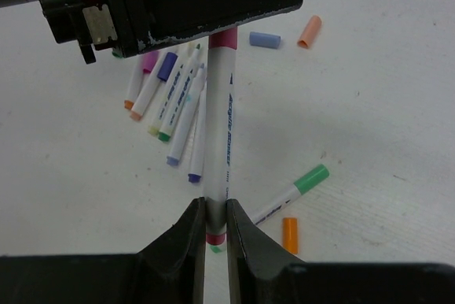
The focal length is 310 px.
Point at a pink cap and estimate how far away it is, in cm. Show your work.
Pixel: (226, 38)
Edge pixels: (209, 38), (236, 38)
Size in the image = 236 - 209 = 27 px
True size ~ 1.2 cm
Distance = focal length * true size / size in the image = 310 * 1.2 / 27 = 13.8 cm
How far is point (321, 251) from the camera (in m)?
0.257
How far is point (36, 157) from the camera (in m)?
0.361
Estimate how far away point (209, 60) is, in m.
0.133
